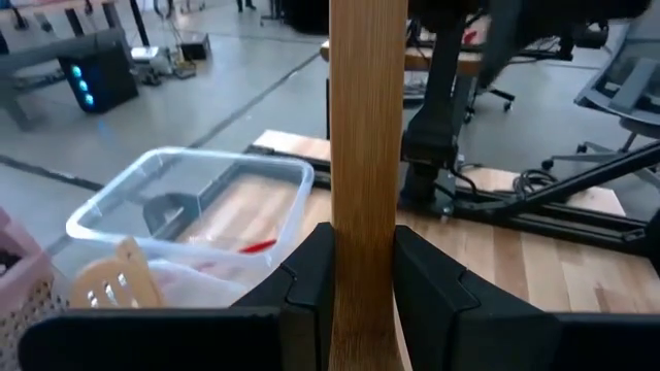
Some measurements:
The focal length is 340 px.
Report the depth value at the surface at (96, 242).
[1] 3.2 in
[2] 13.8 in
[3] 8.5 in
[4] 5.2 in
[2]
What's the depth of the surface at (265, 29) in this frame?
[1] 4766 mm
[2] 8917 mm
[1]
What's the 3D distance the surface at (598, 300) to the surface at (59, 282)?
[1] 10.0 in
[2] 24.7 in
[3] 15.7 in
[2]
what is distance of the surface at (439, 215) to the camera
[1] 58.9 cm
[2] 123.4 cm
[1]
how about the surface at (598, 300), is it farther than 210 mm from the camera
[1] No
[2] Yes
[2]
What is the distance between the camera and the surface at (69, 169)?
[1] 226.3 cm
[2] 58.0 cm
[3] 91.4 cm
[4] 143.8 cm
[1]
